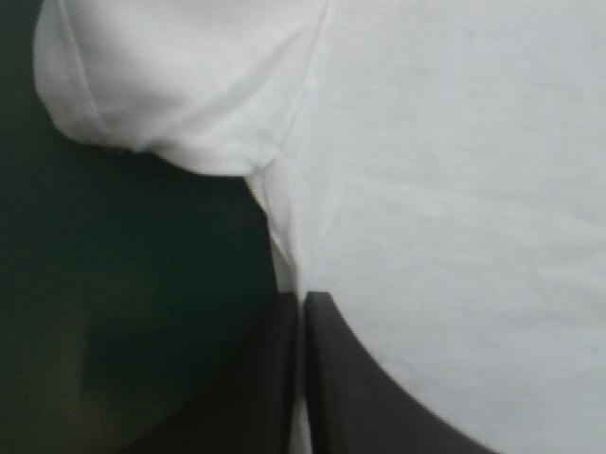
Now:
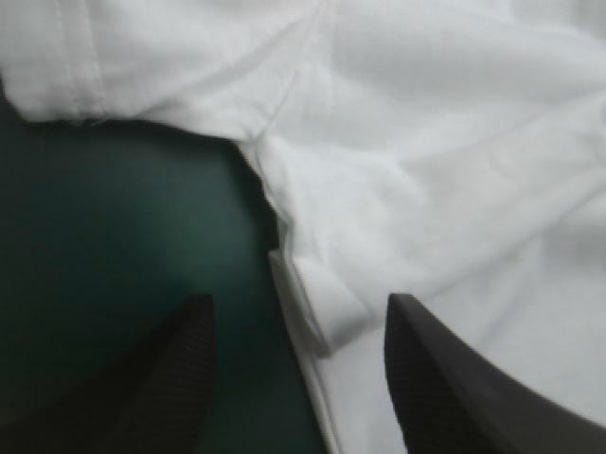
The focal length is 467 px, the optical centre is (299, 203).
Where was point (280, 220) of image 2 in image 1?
moved
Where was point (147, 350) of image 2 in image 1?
on the gripper
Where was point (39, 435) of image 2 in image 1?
on the gripper
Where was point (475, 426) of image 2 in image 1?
on the gripper
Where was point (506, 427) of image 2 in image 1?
on the gripper
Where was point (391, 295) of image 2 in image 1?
on the gripper
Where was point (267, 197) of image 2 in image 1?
moved
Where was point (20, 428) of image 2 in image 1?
on the gripper
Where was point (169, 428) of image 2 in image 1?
on the gripper
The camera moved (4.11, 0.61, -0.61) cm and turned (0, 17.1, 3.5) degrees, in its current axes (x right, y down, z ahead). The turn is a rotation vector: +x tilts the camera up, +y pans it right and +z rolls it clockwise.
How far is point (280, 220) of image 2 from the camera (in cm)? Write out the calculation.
In image 1: it moved, so can't triangulate
Depth by eye ≈ 13.5 cm
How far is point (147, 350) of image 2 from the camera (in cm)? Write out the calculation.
In image 1: it moves with the camera, so can't triangulate
Depth by eye ≈ 8.7 cm
